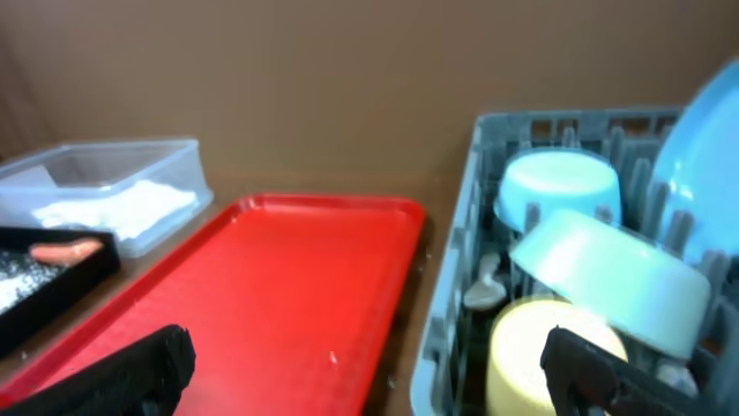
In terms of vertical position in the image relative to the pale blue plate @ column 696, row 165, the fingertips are further down.
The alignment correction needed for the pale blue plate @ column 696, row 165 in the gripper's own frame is 31.7 centimeters right and 4.1 centimeters down.
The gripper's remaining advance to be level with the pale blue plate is 27.2 centimeters.
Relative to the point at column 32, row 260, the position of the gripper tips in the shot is lower.
